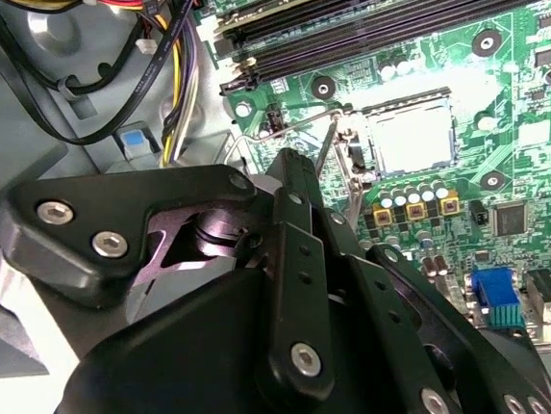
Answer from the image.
The camera is separated from the spot at pixel x=344, y=388 by 0.07 m.
The spot at pixel x=121, y=331 lies at roughly 0.06 m from the camera.
From the lens, the spot at pixel x=361, y=260 is about 0.10 m away.
The z-distance from the camera to the spot at pixel x=368, y=89 is 0.19 m.
The depth of the spot at pixel x=277, y=236 is 0.10 m.
The distance from the camera to the spot at pixel x=106, y=161 is 0.24 m.
The spot at pixel x=428, y=135 appears at a camera distance of 0.19 m.
The straight-line distance between the spot at pixel x=344, y=388 and the spot at pixel x=368, y=89 is 0.15 m.
